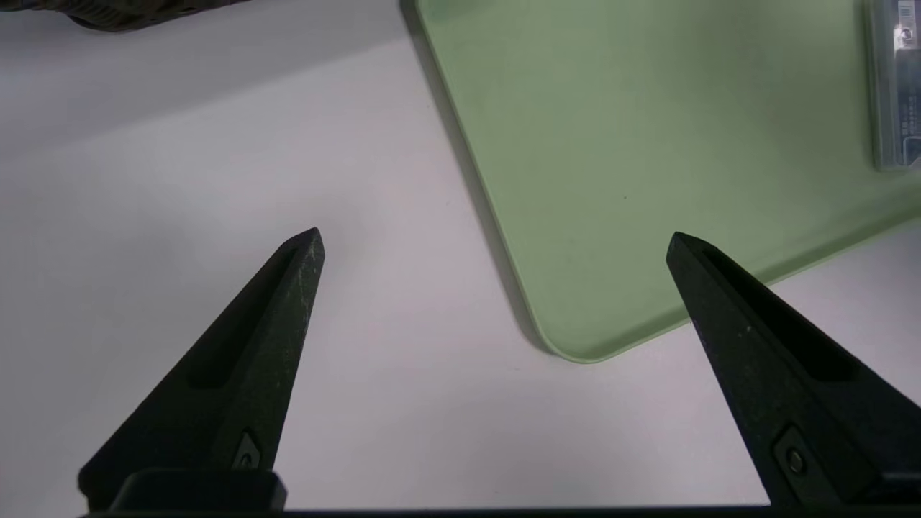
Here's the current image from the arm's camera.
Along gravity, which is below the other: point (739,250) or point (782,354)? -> point (739,250)
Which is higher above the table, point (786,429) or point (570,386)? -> point (786,429)
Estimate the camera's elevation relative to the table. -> 27.5 centimetres
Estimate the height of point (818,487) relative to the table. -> 21.2 centimetres
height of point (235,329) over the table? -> 18.6 centimetres
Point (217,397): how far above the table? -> 20.0 centimetres
